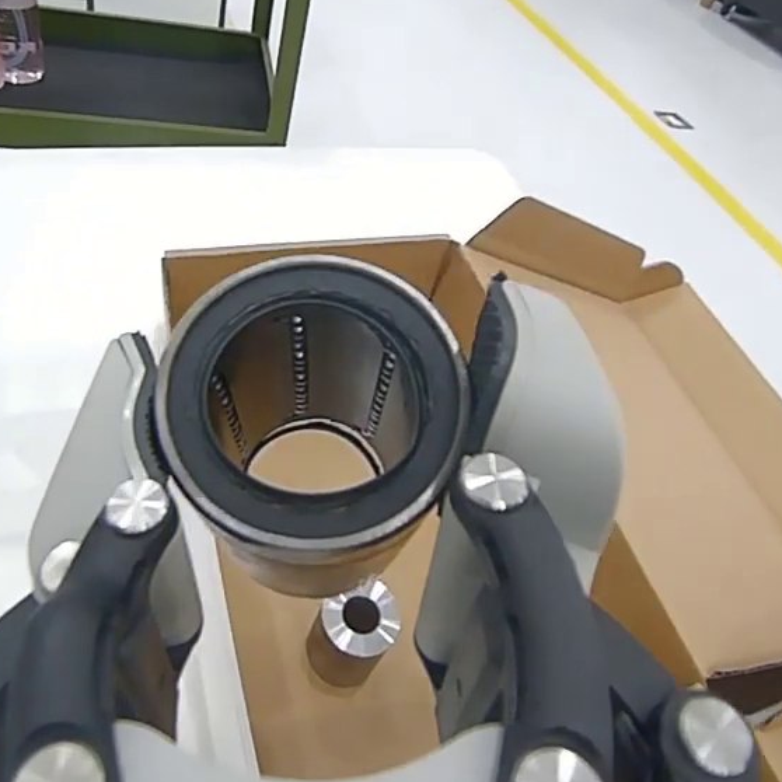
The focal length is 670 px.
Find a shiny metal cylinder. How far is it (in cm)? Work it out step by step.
Position in the image: (358, 627)
Edge pixels: (315, 673), (388, 588)
Apparent size = √((388 - 315)² + (673 - 588)²) = 112 px
True size ≈ 5.6 cm
Depth = focal length × true size / apparent size = 670 × 5.6 / 112 = 33.5 cm
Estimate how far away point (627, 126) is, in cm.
204.8
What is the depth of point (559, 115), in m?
2.025
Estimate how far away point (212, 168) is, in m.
0.607
